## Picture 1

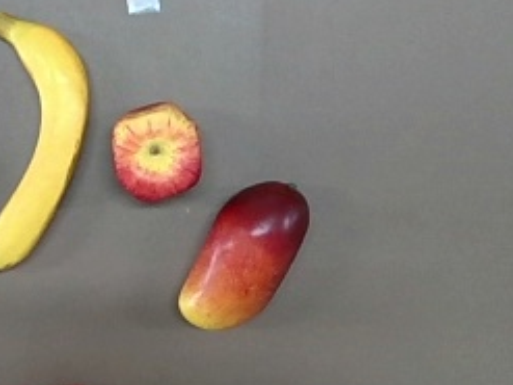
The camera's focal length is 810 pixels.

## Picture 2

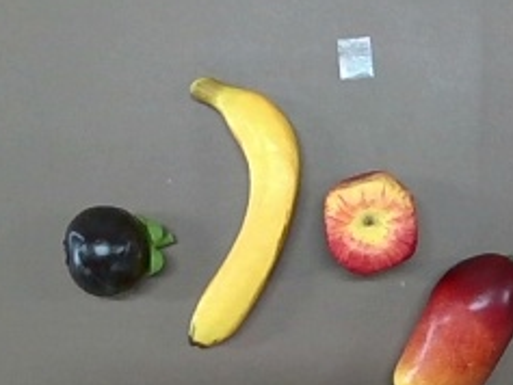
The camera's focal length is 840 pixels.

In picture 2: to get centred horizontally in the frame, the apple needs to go left.
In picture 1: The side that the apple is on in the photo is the left.
